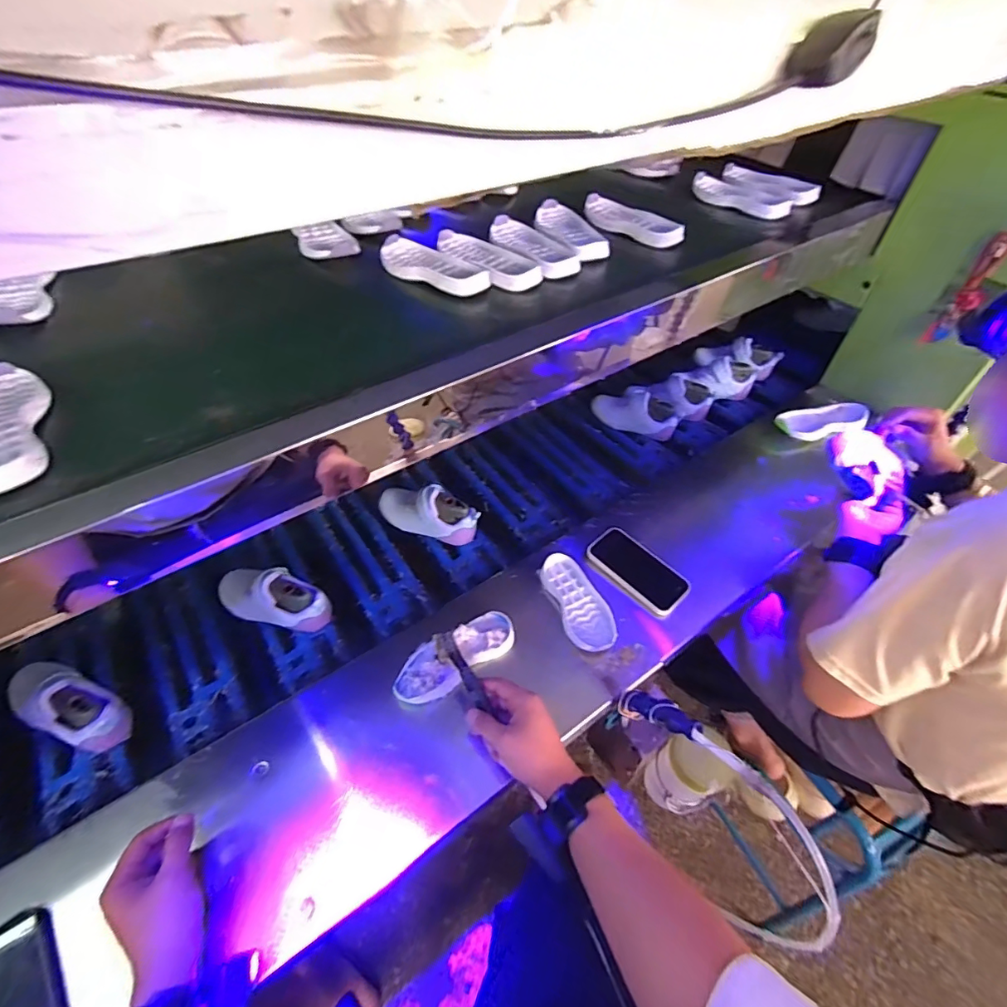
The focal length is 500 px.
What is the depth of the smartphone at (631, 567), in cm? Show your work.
Opposite edges: (595, 539), (678, 605)
Real size parallel to the image plane ~ 16.5 cm
Size in pixels = sqrt((678 - 595)**2 + (605 - 539)**2) = 106 px
Depth = focal length * real size / size in pixels = 500 * 16.5 / 106 = 77.8 cm
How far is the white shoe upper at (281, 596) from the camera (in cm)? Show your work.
Opposite edges: (218, 584), (332, 608)
Real size parallel to the image plane ~ 17.1 cm
Size in pixels = sqrt((332 - 218)**2 + (608 - 584)**2) = 116 px
Depth = focal length * real size / size in pixels = 500 * 17.1 / 116 = 73.7 cm
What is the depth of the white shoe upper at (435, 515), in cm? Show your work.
Opposite edges: (380, 496), (478, 525)
Real size parallel to the image plane ~ 17.4 cm
Size in pixels = sqrt((478 - 380)**2 + (525 - 496)**2) = 102 px
Depth = focal length * real size / size in pixels = 500 * 17.4 / 102 = 85.3 cm
